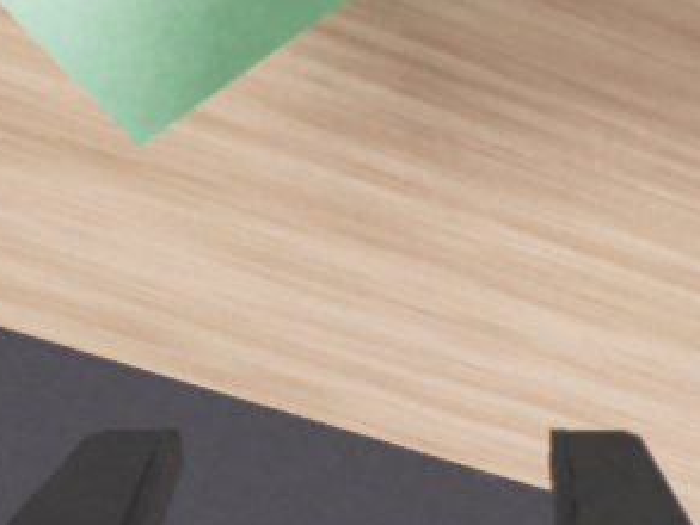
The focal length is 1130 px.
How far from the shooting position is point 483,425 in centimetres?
18.8

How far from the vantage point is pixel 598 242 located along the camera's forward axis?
0.169 metres

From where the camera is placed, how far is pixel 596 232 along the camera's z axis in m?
0.168

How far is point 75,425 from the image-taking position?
0.633 ft

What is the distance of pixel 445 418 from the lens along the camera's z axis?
18.8 cm

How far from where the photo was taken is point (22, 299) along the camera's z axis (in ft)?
0.590

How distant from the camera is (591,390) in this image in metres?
0.183
